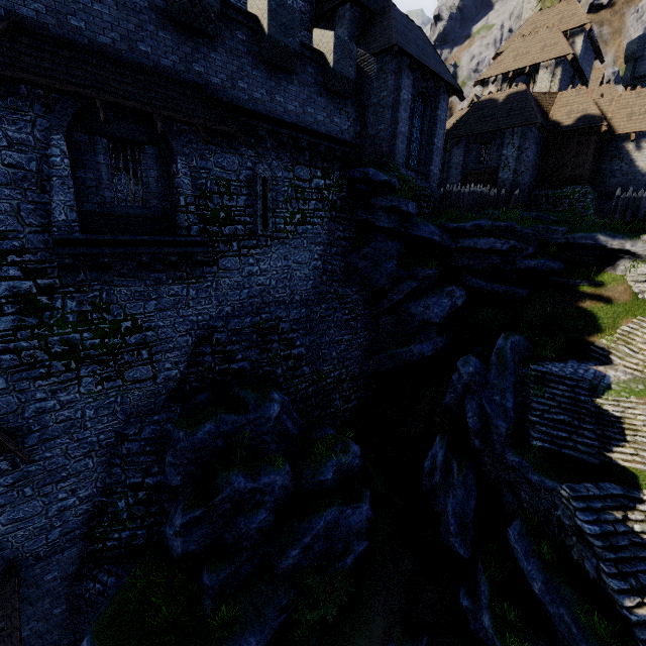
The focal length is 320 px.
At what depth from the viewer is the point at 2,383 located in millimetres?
8680

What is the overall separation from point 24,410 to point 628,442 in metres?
20.2

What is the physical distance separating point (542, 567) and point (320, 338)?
38.1 ft

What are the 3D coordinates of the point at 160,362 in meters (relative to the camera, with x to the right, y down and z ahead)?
(-5.74, 1.41, 11.45)

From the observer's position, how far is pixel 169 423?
11367 millimetres

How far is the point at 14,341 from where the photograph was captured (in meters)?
8.66

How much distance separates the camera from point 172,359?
38.4 ft

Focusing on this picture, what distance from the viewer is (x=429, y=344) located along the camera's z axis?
1734cm

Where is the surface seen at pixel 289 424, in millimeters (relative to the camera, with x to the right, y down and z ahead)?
(-1426, 4279, 13625)

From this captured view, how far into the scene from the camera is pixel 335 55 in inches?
492

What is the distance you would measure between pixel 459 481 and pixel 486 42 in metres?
98.3

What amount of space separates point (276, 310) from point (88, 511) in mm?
9597

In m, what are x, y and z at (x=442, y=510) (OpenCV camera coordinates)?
(5.20, 8.14, 14.04)

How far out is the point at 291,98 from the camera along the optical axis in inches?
480

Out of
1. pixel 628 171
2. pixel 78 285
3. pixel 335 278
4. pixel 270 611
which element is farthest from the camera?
pixel 628 171

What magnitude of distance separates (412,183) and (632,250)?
40.2ft

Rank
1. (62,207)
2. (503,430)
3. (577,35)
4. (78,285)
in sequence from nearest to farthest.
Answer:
(62,207)
(78,285)
(503,430)
(577,35)

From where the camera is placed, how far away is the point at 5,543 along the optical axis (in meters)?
9.52

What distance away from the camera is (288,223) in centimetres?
1382

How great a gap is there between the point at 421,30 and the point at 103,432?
25.6 m

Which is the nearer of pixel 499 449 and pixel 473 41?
pixel 499 449

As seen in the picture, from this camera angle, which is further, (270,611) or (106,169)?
(270,611)

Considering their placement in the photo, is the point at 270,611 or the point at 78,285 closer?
the point at 78,285
